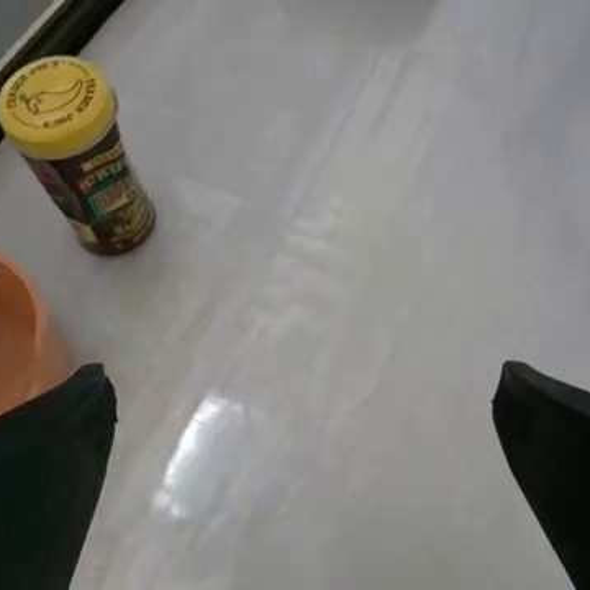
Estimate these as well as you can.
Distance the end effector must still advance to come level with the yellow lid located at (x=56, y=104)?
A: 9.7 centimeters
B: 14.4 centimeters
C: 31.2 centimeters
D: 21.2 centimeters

B

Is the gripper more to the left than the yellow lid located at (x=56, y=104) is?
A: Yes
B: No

B

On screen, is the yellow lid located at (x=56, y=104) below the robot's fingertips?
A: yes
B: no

B

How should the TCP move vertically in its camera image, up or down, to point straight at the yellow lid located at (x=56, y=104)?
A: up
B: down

A

